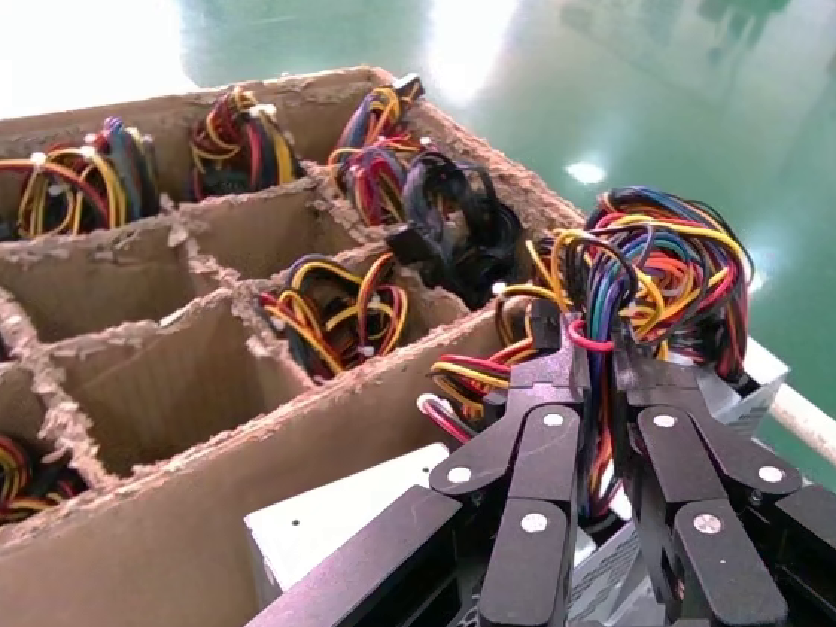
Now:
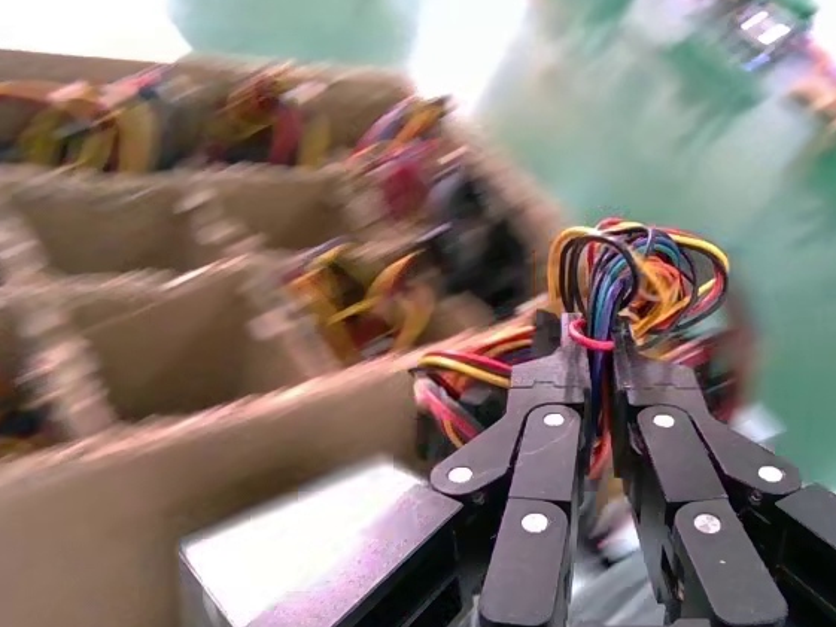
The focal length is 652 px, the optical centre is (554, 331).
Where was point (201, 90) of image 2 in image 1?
[178, 119]
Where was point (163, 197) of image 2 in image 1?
[149, 238]
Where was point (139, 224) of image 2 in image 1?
[135, 266]
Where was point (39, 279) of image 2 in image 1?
[40, 341]
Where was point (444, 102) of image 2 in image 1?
[415, 83]
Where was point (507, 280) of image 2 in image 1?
[494, 260]
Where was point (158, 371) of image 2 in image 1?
[173, 403]
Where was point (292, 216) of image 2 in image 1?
[284, 226]
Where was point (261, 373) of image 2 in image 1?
[265, 390]
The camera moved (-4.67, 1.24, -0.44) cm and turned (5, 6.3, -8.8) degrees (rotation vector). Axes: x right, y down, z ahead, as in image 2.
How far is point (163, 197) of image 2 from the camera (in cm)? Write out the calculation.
Match in image 1: (149, 238)
Lens distortion: small
Without the rotation = (149, 238) rotated by (-5, -6.3, 8.8) degrees = (65, 220)
Shift in x = 65 - 163 = -98 px
Pixels from centre = 65 - 554 = -489 px
Depth = (focal length * move right - pixels from centre * move ahead) / shift = (652 * (-4.67) - (-489) * (-0.44)) / (-98) = (-3044.84 - 215.16) / (-98) = -3260 / (-98) = 33.3 cm
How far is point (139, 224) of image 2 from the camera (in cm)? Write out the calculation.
Match in image 1: (135, 266)
Lens distortion: small
Without the rotation = (135, 266) rotated by (-5, -6.3, 8.8) degrees = (43, 247)
Shift in x = 43 - 139 = -96 px
Pixels from centre = 43 - 554 = -511 px
Depth = (focal length * move right - pixels from centre * move ahead) / shift = (652 * (-4.67) - (-511) * (-0.44)) / (-96) = (-3044.84 - 224.84) / (-96) = -3269.68 / (-96) = 34.1 cm
